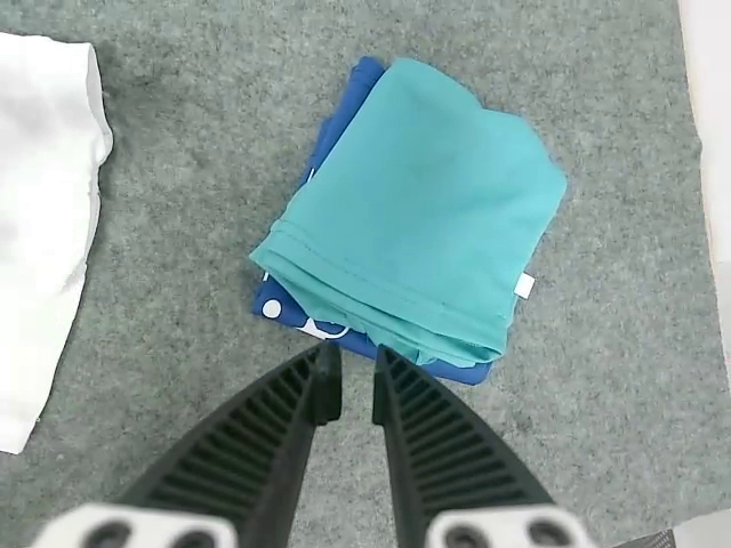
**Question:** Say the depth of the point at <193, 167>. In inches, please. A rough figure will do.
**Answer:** 12

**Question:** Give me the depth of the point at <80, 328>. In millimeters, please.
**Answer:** 271

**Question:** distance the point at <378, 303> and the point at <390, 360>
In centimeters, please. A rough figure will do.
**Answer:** 15

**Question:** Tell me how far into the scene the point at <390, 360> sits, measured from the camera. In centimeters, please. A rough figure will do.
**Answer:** 13

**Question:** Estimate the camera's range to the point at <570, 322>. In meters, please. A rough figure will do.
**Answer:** 0.37

